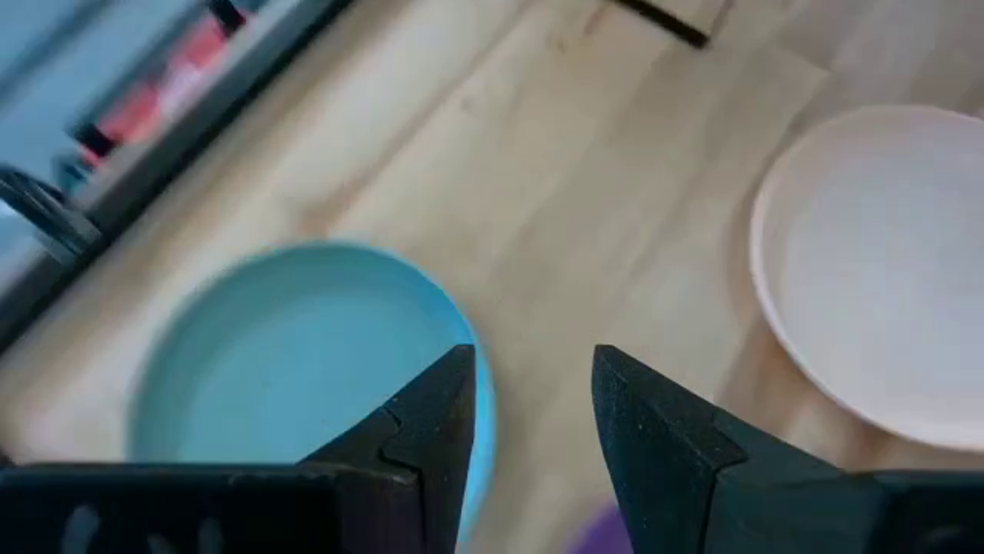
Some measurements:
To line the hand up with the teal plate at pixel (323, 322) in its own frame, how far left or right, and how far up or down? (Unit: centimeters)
The alignment correction needed for the teal plate at pixel (323, 322) in the end effector's frame is 10.6 cm left and 6.1 cm down.
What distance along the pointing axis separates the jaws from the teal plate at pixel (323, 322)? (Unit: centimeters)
Counting only the direction the gripper points, the teal plate at pixel (323, 322) is ahead of the jaw tips by 15.6 cm.
